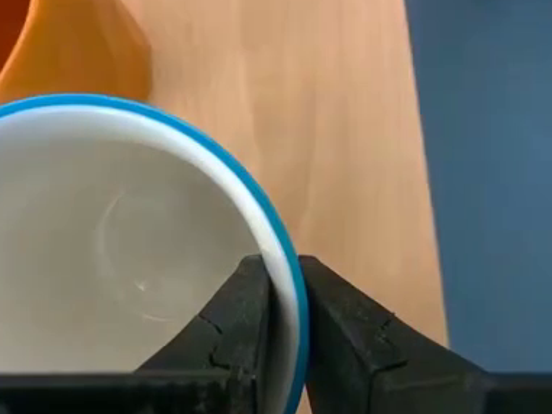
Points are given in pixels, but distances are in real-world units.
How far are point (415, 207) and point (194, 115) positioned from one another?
11.1cm

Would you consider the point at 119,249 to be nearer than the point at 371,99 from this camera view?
Yes

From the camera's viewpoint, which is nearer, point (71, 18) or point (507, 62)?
point (71, 18)

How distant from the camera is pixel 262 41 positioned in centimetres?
21.9

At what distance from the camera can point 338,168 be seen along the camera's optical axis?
0.215 meters

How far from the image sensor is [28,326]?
12.0cm

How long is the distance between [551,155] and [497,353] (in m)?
0.102

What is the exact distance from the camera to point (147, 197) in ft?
0.428

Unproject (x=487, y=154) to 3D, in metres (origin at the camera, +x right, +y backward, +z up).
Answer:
(0.106, -0.244, 0.027)

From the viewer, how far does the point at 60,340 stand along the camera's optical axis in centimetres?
12.4

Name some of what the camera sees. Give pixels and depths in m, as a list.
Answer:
- blue-rimmed mug (61,262): 0.128 m

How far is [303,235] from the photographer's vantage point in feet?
0.722

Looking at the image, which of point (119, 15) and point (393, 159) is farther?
point (393, 159)

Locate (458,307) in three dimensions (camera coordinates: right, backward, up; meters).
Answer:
(0.092, -0.247, -0.051)

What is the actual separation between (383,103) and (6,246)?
0.160 m

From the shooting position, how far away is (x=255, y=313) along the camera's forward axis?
7.6cm

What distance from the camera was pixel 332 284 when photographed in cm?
9.0

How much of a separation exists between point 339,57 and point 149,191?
0.123 metres
